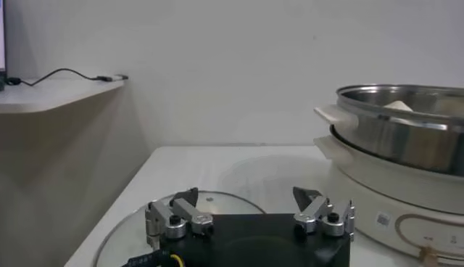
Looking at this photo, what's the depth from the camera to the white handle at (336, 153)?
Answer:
~0.388 metres
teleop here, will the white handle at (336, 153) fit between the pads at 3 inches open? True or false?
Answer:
true
